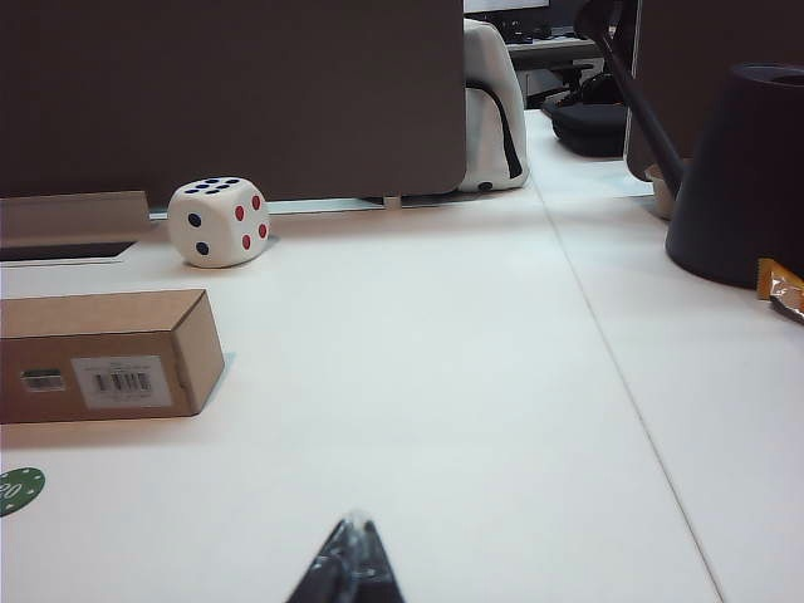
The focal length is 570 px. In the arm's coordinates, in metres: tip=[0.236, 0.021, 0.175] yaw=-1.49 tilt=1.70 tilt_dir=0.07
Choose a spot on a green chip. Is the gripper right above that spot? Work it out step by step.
Green chip: at (19, 488)
Spot straight below the gripper: below the picture
Gap right in the picture ≈ -0.237 m
Gap up in the picture ≈ 0.186 m
Picture right, in the arm's axes = (cos(yaw), sin(yaw)) = (cos(-1.49), sin(-1.49)) = (0.081, -0.997)
Picture up, in the arm's axes = (-sin(yaw), cos(yaw)) = (0.997, 0.081)
Move = gap right · picture right + gap up · picture up = -0.237 · (0.081, -0.997) + 0.186 · (0.997, 0.081) = (0.166, 0.251) m
New position = tip + move = (0.236, 0.021) + (0.166, 0.251) = (0.402, 0.272) m
Distance to move = √(0.166² + 0.251²) = 0.301 m
Lined up (within 0.02 m)? 0.301 ≥ 0.02, so no
